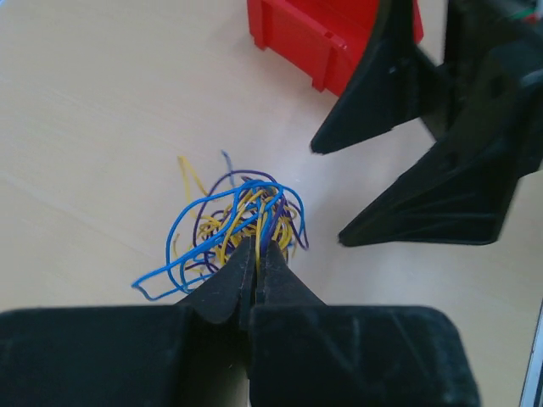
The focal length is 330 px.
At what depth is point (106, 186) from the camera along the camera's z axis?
0.341 metres

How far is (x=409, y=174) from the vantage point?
0.158 metres

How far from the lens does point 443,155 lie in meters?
0.142

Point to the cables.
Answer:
[223, 217]

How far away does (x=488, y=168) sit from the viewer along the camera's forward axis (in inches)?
5.73

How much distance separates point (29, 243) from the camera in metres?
0.322

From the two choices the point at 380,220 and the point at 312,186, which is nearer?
the point at 380,220

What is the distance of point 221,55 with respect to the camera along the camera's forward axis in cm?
39.4

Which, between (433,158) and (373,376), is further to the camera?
(433,158)

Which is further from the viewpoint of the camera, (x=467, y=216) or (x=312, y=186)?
(x=312, y=186)

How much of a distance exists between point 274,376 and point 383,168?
0.348m

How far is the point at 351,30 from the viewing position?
40.4 centimetres

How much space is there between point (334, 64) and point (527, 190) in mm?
244

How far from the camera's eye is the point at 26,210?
332mm

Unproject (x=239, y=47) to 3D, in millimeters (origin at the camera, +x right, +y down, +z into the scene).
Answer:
(-41, -194, 398)

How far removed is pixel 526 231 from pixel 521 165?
0.863ft

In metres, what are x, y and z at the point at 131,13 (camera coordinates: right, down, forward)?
(-0.179, -0.243, 0.411)

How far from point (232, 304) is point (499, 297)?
13.09 inches
